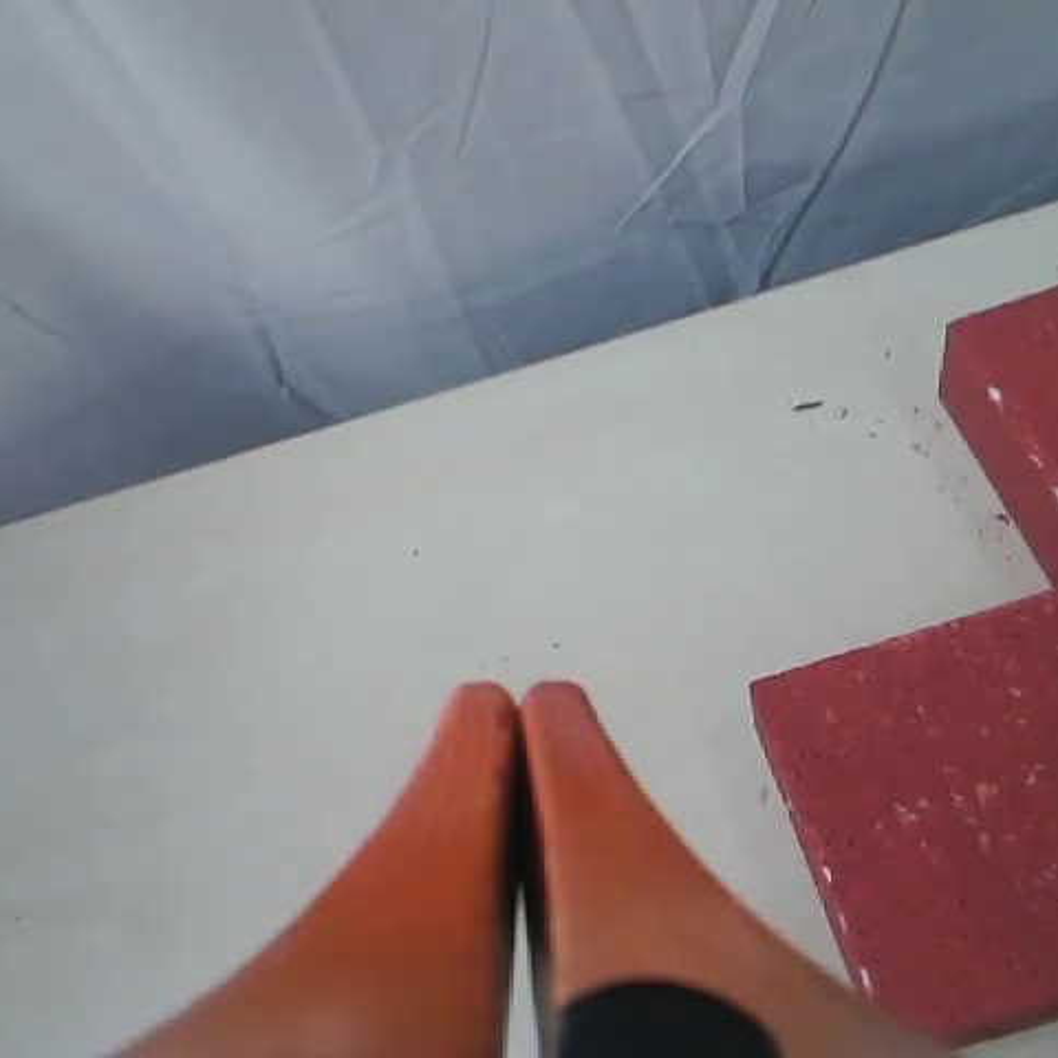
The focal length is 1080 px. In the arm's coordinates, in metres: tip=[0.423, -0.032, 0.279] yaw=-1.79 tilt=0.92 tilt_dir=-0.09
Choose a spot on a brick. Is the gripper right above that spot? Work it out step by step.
Brick: at (997, 772)
Going straight down, the gripper lands at: (659, 1033)
Offset right in the picture ≈ 0.114 m
Offset up in the picture ≈ 0.068 m
Picture right, in the arm's axes = (cos(yaw), sin(yaw)) = (cos(-1.79), sin(-1.79)) = (-0.217, -0.976)
Picture up, in the arm's axes = (-sin(yaw), cos(yaw)) = (0.976, -0.217)
Move = offset right · picture right + offset up · picture up = 0.114 · (-0.217, -0.976) + 0.068 · (0.976, -0.217) = (0.042, -0.126) m
Target = tip + move = (0.423, -0.032) + (0.042, -0.126) = (0.465, -0.158) m
Distance to move = √(0.042² + (-0.126)²) = 0.133 m
Lined up (within 0.02 m)? 0.133 ≥ 0.02, so no
